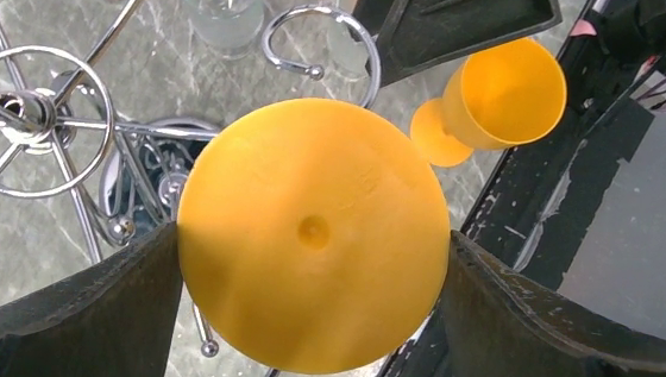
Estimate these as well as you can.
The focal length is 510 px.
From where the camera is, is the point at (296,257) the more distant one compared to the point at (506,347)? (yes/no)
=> Yes.
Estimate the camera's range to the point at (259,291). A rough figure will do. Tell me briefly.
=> Looks like 14 cm.
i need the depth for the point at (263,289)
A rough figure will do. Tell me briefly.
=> Looks like 14 cm.
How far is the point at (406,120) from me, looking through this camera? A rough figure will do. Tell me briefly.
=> Looks like 54 cm.
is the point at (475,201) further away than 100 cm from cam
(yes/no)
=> No.
